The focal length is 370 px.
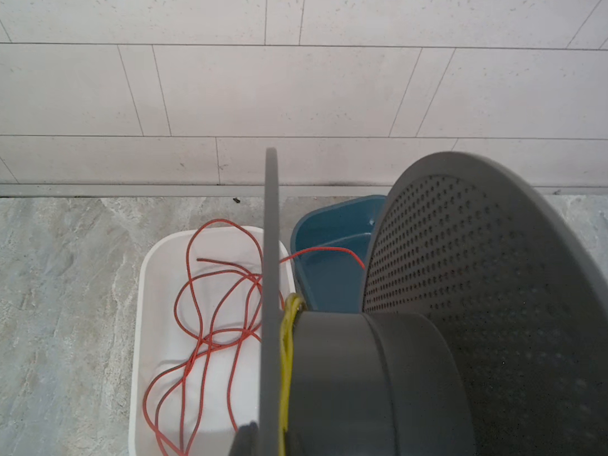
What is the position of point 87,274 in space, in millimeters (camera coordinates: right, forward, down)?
(-274, 439, 55)

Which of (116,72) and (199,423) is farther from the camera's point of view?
(116,72)

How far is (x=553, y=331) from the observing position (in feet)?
0.288

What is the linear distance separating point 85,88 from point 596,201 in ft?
2.368

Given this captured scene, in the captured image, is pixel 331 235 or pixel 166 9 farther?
pixel 331 235

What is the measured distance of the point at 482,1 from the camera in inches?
15.70

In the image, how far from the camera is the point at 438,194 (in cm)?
14.0

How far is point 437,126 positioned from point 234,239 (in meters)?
0.308

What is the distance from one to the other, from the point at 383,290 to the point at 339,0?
0.307 metres

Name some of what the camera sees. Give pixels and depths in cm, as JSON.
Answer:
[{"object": "white tray", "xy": [159, 279], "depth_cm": 40.5}]

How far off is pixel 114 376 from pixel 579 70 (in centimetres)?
62.2

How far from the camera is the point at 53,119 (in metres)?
0.443

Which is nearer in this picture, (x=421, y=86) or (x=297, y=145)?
(x=421, y=86)

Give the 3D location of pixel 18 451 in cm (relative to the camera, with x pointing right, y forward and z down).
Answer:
(-28.3, 33.5, 20.7)

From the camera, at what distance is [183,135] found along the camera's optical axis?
48.7cm

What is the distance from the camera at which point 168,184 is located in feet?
1.772

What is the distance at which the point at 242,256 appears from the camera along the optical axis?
451mm

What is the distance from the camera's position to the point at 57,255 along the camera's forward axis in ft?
1.465
